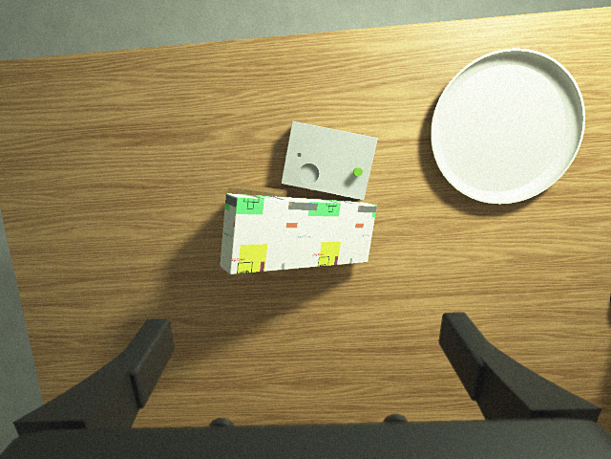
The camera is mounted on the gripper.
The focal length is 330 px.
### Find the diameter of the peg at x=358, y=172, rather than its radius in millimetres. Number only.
11

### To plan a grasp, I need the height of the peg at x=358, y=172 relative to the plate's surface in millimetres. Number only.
12

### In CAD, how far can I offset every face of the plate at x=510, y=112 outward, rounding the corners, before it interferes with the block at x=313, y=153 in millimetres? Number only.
71

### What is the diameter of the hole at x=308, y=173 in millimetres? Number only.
27

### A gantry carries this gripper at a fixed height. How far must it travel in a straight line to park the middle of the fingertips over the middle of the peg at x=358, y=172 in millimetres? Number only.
75

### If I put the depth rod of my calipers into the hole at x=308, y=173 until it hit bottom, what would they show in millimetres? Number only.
5

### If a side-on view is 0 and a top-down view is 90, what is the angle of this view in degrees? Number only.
80

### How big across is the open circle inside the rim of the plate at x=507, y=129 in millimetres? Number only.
189

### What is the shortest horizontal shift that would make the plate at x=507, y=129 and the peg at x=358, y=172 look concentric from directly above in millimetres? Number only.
201

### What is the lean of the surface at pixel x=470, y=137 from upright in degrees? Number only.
90

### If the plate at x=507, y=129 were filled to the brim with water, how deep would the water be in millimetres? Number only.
13

